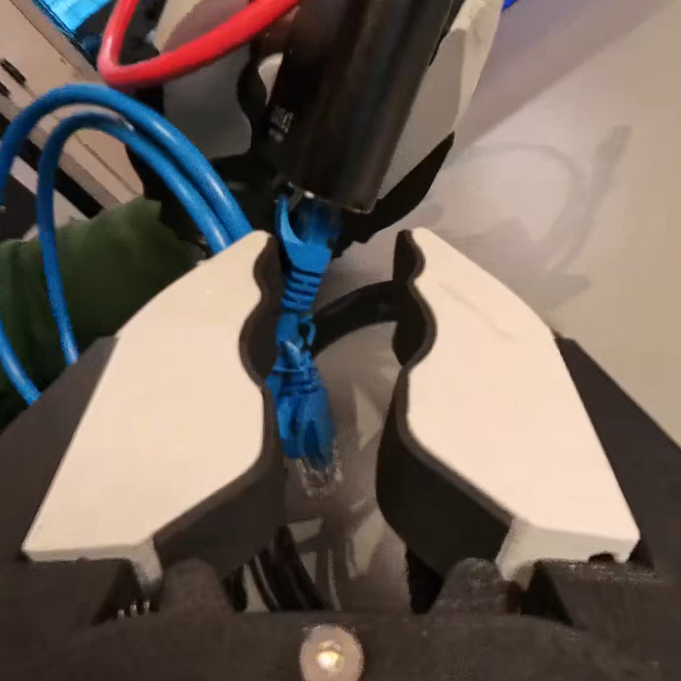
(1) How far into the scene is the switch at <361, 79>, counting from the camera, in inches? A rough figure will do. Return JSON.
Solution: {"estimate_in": 4}
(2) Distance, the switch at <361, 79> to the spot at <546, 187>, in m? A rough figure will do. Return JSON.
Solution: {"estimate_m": 0.20}
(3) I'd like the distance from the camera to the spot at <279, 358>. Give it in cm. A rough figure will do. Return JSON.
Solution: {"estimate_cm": 15}
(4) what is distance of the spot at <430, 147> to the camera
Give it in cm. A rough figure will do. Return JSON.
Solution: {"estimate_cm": 17}
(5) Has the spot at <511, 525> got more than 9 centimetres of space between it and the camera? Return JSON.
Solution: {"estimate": false}
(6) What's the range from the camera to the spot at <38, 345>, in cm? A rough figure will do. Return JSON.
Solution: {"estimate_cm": 41}
